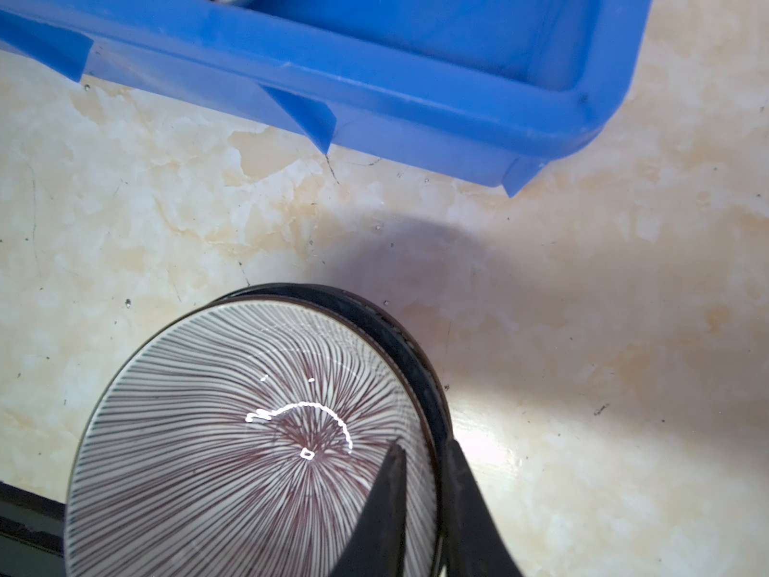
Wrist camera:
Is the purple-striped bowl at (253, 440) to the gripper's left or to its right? From the hand's current position, the purple-striped bowl at (253, 440) is to the left.
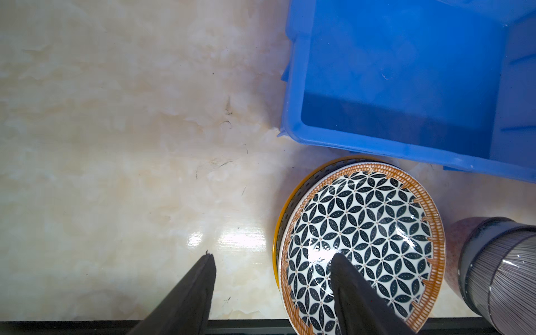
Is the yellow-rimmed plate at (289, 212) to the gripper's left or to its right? From the hand's current position, the yellow-rimmed plate at (289, 212) is to the right.
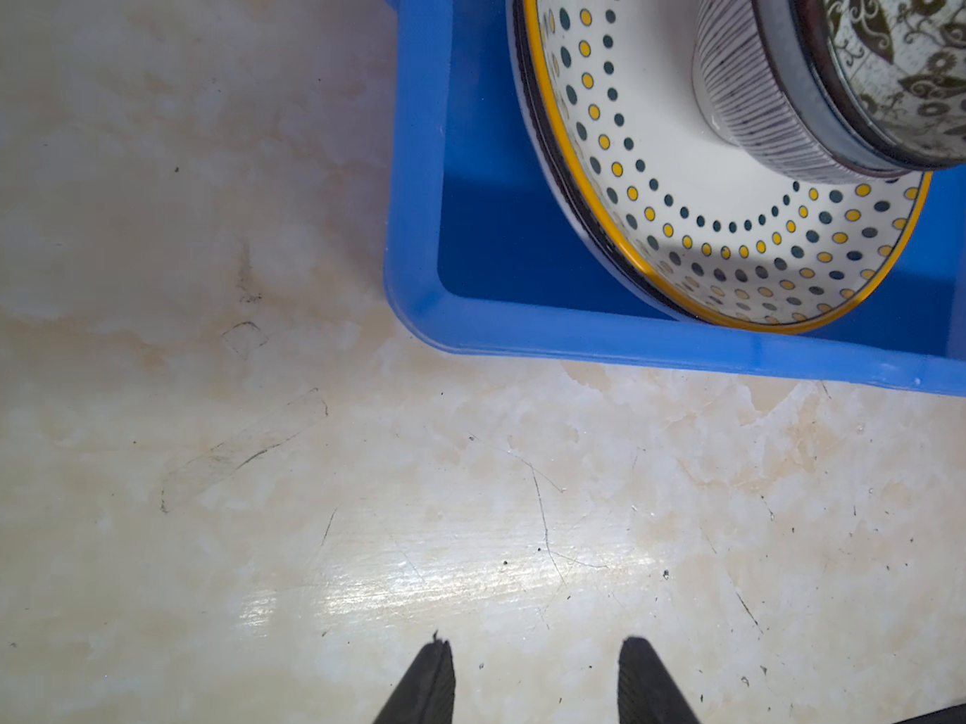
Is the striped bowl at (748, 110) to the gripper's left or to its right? From the hand's current position, the striped bowl at (748, 110) is to the right.
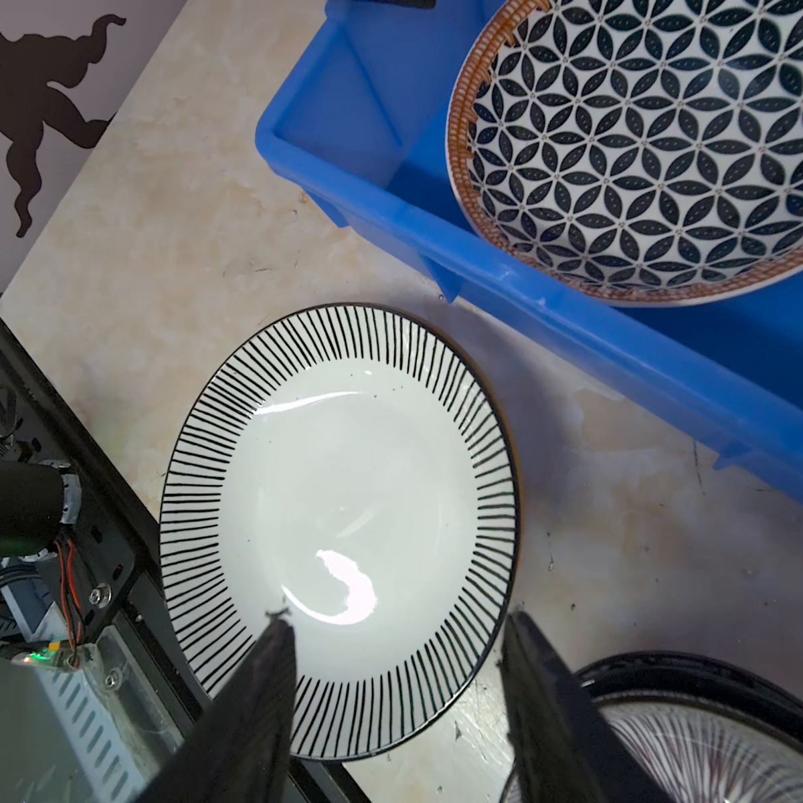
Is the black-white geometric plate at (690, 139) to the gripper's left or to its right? From the hand's current position, the black-white geometric plate at (690, 139) is to the right.
